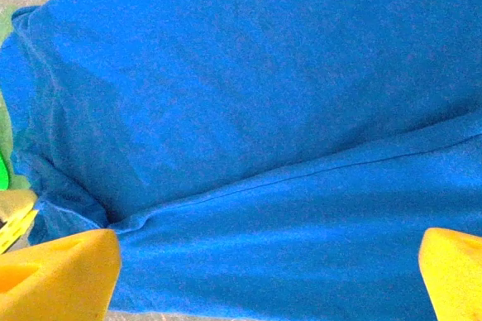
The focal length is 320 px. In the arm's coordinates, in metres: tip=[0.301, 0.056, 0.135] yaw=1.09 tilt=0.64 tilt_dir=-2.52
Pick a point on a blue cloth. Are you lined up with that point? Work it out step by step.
Blue cloth: pixel (269, 103)
Where the gripper would land, going straight down: (378, 154)
Error right in the image ≈ -0.075 m
Error up in the image ≈ 0.024 m
Image right, in the arm's axes = (cos(yaw), sin(yaw)) = (cos(1.09), sin(1.09)) = (0.462, 0.887)
Image up, in the arm's axes = (-sin(yaw), cos(yaw)) = (-0.887, 0.462)
Move = error right · image right + error up · image up = -0.075 · (0.462, 0.887) + 0.024 · (-0.887, 0.462) = (-0.056, -0.055) m
Goal = tip + move = (0.301, 0.056) + (-0.056, -0.055) = (0.245, 0.001) m
Length of the move = √((-0.056)² + (-0.055)²) = 0.078 m
Lined up (within 0.02 m)? 0.078 ≥ 0.02, so no
